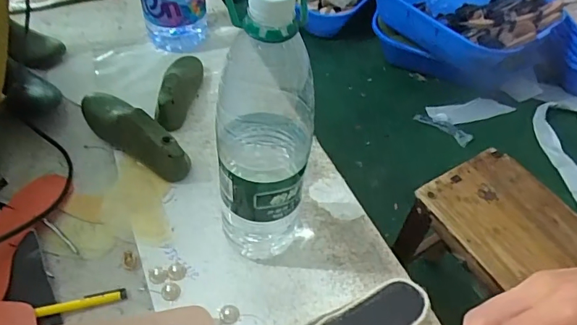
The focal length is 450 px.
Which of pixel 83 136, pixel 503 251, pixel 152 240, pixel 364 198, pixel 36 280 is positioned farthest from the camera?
pixel 364 198

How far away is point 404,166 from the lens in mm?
1407

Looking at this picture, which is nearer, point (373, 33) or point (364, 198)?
point (364, 198)

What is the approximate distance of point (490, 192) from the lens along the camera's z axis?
2.743 feet

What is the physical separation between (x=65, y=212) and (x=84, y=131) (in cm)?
12.9

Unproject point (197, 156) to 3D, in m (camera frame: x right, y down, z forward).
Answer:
(-0.123, -0.008, 0.618)

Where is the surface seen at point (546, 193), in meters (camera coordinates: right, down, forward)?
(0.477, 0.058, 0.839)

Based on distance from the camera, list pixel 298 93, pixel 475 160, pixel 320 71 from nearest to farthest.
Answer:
pixel 298 93 < pixel 475 160 < pixel 320 71

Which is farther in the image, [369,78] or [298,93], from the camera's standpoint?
[369,78]

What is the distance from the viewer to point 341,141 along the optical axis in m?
1.45

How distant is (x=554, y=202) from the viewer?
2.717ft

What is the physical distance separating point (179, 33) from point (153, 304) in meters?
0.43

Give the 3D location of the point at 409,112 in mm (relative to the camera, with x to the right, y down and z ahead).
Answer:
(406, -169, 1527)

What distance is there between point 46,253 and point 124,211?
0.10m

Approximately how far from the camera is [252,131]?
47.9cm

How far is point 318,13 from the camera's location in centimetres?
158.7

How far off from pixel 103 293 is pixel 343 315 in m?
0.26

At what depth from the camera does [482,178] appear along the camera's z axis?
0.85 meters

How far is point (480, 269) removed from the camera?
75.7 centimetres

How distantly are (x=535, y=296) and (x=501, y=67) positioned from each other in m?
1.42

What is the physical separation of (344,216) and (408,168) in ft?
2.91

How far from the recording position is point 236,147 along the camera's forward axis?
493 mm

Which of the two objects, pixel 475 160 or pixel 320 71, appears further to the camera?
pixel 320 71
